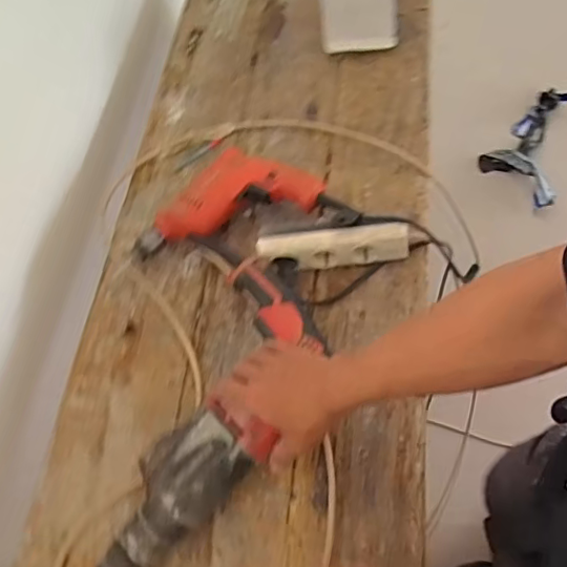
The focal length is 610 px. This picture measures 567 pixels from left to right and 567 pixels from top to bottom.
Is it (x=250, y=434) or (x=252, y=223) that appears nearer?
(x=250, y=434)

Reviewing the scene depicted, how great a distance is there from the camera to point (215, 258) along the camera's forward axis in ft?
2.644

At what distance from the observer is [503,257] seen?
1.529 metres

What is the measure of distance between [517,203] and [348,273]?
1006 millimetres

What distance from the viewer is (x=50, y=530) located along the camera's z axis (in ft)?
2.324

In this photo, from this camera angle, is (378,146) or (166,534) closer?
(166,534)

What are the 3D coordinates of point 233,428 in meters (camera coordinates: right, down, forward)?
(-0.052, 0.153, 0.661)

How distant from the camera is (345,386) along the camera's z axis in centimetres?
54.8

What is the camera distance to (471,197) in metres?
1.649

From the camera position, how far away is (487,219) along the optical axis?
158.5 cm

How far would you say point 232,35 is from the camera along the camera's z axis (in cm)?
105.7

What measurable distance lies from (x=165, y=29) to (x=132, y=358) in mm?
671

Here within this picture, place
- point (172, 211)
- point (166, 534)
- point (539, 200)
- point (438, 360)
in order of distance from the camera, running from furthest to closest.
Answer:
1. point (539, 200)
2. point (172, 211)
3. point (166, 534)
4. point (438, 360)

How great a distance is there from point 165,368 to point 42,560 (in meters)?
0.236

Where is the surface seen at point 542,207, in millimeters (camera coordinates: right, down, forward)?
(699, -205, 1585)

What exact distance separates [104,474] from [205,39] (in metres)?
0.682

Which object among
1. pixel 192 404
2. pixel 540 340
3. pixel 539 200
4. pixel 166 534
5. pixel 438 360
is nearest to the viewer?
pixel 540 340

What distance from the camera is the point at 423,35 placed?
38.94 inches

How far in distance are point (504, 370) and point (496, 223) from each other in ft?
3.961

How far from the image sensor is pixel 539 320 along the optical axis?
0.433 m

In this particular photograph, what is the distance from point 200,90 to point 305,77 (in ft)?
0.579

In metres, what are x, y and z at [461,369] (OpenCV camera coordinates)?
(0.142, 0.068, 0.480)

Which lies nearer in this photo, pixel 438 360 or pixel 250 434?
pixel 438 360
